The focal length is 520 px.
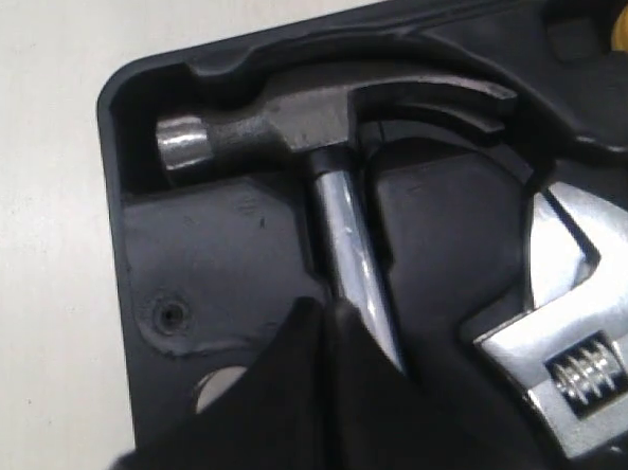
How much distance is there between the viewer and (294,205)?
143 millimetres

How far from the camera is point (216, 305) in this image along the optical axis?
0.140 metres

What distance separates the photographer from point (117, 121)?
0.496ft

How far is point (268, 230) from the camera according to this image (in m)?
0.142

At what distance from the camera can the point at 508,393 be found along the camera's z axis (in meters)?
0.137

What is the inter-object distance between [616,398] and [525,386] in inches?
0.85

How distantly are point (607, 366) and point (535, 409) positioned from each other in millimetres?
21

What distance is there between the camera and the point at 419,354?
0.460 feet

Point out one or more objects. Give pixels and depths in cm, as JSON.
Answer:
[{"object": "toolbox", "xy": [203, 249], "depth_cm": 14.2}, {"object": "hammer", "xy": [289, 122], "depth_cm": 14.6}, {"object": "wrench", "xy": [570, 324], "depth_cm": 13.4}]

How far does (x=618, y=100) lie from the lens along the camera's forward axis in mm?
138

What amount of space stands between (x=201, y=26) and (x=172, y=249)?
8.5cm

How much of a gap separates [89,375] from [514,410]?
125 millimetres

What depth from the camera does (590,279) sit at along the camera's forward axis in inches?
5.31

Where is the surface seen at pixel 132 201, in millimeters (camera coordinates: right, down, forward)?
(-51, -9, 146)

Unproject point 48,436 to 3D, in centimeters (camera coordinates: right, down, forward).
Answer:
(-8.2, 6.2, 16.6)
